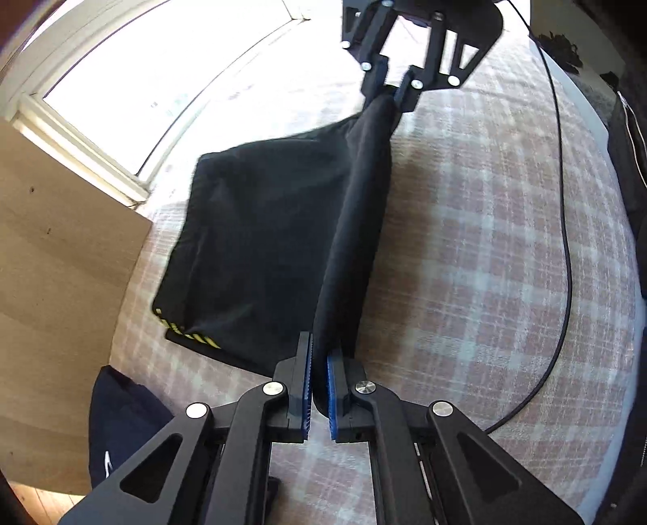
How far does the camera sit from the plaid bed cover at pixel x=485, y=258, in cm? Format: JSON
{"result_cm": 19}
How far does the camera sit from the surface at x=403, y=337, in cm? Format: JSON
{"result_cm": 19}
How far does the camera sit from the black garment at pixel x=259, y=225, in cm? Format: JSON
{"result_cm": 22}
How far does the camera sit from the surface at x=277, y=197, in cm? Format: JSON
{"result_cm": 22}
